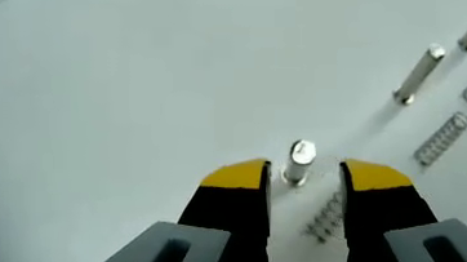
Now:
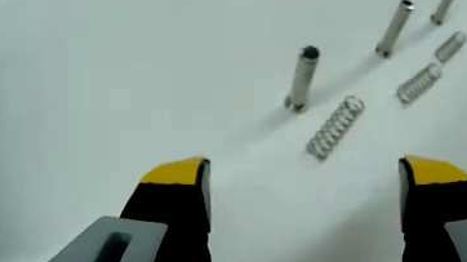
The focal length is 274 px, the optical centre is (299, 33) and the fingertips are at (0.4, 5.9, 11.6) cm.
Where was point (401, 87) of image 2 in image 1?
[421, 147]
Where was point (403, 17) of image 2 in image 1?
[430, 65]
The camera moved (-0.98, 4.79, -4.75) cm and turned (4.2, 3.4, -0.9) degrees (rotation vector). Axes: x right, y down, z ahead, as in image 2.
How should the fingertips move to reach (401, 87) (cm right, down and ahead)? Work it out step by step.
Same point in image 1: (421, 147)
Lens distortion: too large to triangulate
Depth ≈ 21.1 cm
Right of the camera ≈ 8.4 cm
Down from the camera ≈ 4.4 cm
Offset = (right, down, depth) − fingertips = (8.4, 4.4, 21.1) − (0.4, 5.9, 11.6) = (8.0, -1.5, 9.5) cm
Would the fingertips close on that exact spot? no
